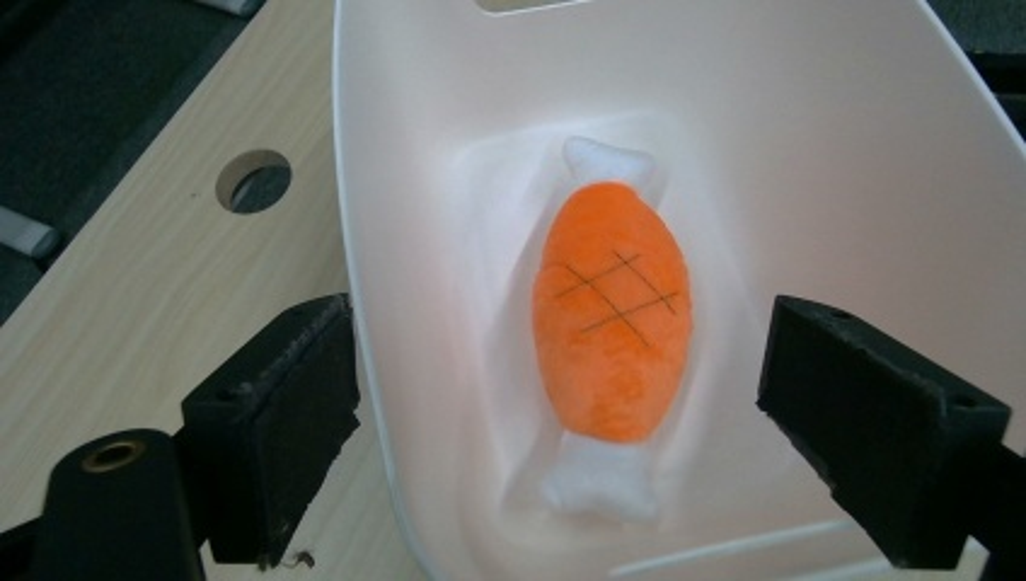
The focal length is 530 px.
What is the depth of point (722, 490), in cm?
24.9
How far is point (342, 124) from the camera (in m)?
0.156
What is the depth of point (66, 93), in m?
1.301
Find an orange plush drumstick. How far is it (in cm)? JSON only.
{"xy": [611, 284], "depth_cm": 23.3}
